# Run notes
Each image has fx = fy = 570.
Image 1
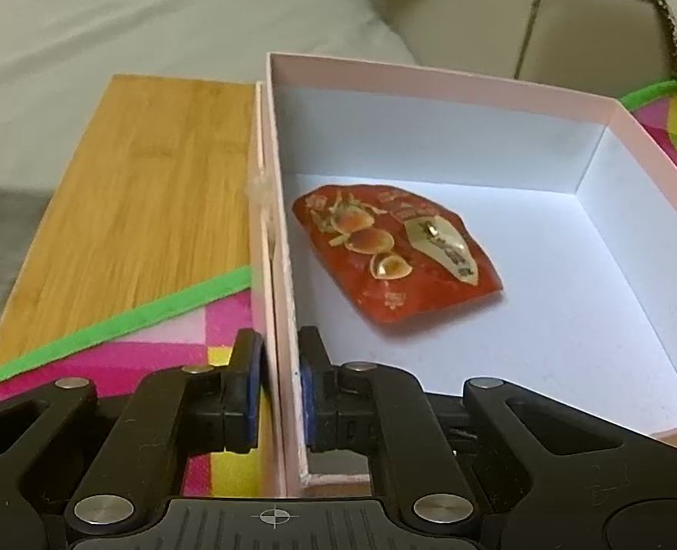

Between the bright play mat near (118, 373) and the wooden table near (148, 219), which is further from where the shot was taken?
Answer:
The wooden table
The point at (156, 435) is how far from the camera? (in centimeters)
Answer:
7.6 cm
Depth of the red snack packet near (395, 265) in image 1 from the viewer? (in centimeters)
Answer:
22.7 cm
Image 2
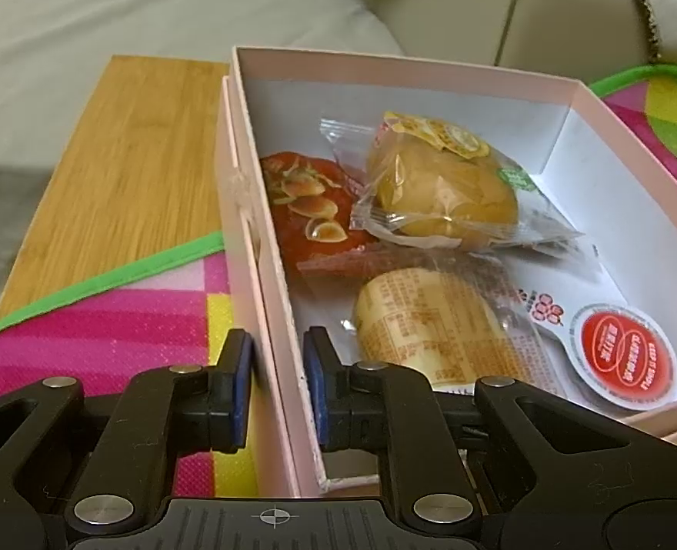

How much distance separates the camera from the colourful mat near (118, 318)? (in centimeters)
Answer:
20.0 cm
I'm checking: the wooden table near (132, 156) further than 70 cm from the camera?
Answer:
No
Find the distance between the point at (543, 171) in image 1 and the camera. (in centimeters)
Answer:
29.4 cm
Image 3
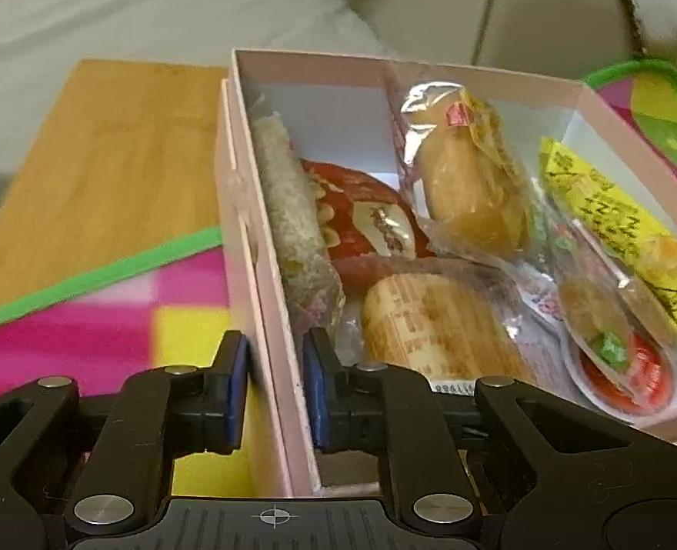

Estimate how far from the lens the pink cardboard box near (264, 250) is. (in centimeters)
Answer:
14.9 cm
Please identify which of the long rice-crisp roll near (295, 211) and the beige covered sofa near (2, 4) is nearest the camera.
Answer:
The long rice-crisp roll
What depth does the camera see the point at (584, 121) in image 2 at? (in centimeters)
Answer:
27.9 cm
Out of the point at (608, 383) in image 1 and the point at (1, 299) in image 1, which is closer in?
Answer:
The point at (608, 383) in image 1
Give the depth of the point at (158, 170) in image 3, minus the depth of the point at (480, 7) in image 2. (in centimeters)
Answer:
-15.5 cm
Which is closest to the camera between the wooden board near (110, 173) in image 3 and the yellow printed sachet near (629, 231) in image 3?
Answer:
The yellow printed sachet
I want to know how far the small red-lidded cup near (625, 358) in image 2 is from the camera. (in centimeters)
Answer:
21.6 cm
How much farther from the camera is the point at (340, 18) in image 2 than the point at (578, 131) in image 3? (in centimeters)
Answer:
39.1 cm
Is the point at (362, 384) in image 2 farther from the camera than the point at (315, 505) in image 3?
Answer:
Yes
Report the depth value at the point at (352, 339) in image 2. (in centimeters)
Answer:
19.9 cm
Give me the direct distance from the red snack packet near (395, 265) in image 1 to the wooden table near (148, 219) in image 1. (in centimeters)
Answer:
11.7 cm
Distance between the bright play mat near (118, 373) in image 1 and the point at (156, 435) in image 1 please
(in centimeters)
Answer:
12.2 cm
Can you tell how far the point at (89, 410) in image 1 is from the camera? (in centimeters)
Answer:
8.5 cm
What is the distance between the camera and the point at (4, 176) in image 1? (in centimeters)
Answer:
38.6 cm
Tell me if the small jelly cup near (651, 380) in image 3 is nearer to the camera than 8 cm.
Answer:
No
